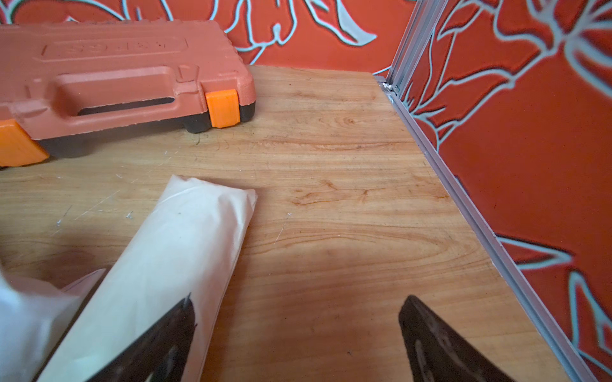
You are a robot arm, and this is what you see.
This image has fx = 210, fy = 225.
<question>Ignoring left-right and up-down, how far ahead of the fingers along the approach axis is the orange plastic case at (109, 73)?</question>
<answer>About 17.8 centimetres along the axis.</answer>
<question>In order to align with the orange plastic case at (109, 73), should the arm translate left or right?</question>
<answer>For the orange plastic case at (109, 73), it's left.</answer>
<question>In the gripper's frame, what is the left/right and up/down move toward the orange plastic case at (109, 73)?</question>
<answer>Shift 19.5 centimetres to the left and 8.7 centimetres up.</answer>
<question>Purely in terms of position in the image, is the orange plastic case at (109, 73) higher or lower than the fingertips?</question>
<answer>In the image, the orange plastic case at (109, 73) appears higher than the fingertips.</answer>
